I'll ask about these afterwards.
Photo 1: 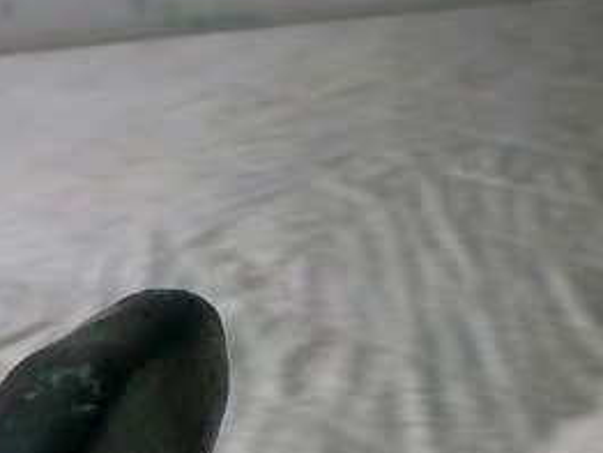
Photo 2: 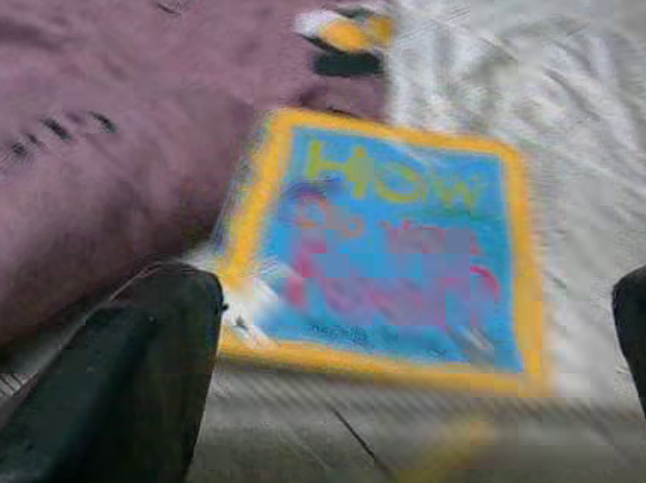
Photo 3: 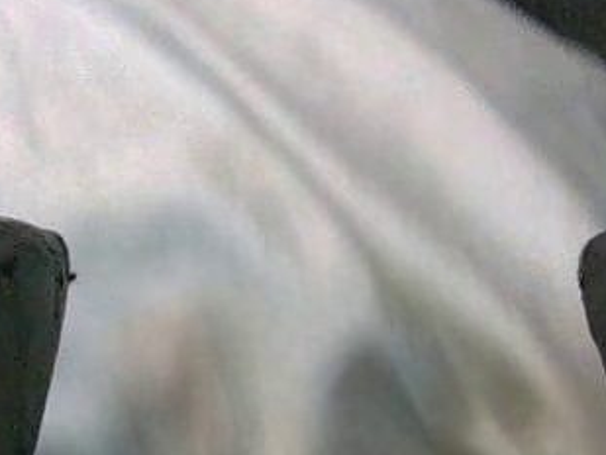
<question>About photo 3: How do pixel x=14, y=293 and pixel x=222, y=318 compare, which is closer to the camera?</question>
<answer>Pixel x=14, y=293 is the nearer one.</answer>
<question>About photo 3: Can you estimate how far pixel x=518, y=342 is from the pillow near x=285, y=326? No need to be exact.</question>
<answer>Roughly 4 cm.</answer>
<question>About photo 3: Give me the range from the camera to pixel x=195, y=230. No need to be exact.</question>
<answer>Around 15 cm.</answer>
